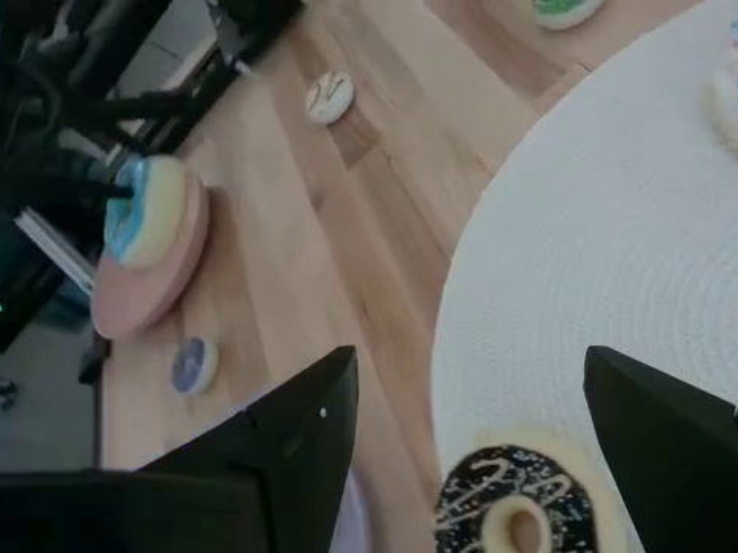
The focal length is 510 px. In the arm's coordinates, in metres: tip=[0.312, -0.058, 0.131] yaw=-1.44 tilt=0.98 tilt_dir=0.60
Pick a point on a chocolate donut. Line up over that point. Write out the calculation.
Chocolate donut: pixel (515, 504)
Where the gripper would land: (636, 452)
Offset right in the image: about -0.046 m
Offset up in the image: about -0.019 m
Image right, in the arm's axes = (cos(yaw), sin(yaw)) = (cos(-1.44), sin(-1.44)) = (0.130, -0.991)
Image up, in the arm's axes = (-sin(yaw), cos(yaw)) = (0.991, 0.130)
Move = offset right * image right + offset up * image up = -0.046 * (0.130, -0.991) + (-0.019) * (0.991, 0.130) = (-0.025, 0.043) m
Goal = tip + move = (0.312, -0.058) + (-0.025, 0.043) = (0.287, -0.015) m
Length of the move = sqrt((-0.025)^2 + 0.043^2) = 0.050 m
Lined up already (within 0.02 m)? 0.050 >= 0.02, so no
